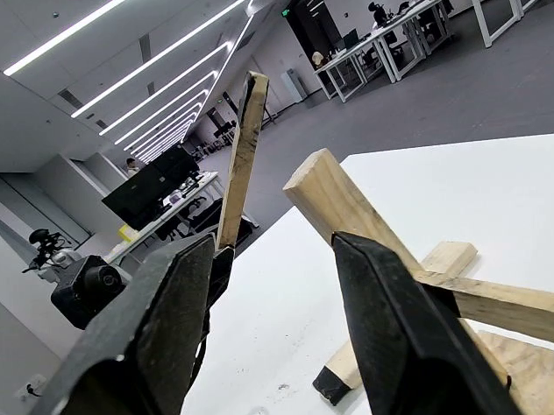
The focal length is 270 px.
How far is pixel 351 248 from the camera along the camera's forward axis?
8.0cm

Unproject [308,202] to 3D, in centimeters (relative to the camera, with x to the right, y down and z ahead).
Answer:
(1.4, -0.2, 11.5)

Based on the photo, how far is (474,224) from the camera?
351 mm

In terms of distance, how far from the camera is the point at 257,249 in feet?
2.307

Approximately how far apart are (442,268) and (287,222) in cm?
44.3

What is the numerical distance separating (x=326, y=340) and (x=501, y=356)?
7.44 inches

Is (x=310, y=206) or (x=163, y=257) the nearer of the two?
(x=163, y=257)

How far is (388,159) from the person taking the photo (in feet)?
2.105

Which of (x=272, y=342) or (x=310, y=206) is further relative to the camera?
(x=272, y=342)

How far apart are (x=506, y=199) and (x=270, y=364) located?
39.0cm

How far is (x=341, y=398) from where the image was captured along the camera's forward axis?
0.272 meters

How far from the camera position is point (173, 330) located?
0.208 ft

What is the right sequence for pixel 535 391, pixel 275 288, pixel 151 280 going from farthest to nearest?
pixel 275 288 > pixel 535 391 > pixel 151 280

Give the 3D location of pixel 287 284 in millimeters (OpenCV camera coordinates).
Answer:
(21, 146, 498)

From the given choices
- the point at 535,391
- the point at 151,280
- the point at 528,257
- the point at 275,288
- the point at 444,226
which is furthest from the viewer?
the point at 275,288

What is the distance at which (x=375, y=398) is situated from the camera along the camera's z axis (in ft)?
0.210

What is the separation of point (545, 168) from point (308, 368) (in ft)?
1.321

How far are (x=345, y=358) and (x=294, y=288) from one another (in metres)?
0.200

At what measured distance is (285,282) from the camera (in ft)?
1.664

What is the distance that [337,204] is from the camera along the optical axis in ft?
0.387

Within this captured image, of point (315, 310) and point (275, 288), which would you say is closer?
point (315, 310)

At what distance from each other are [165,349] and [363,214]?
99 mm

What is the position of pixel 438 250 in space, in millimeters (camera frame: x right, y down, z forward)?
(198, 53, 325)
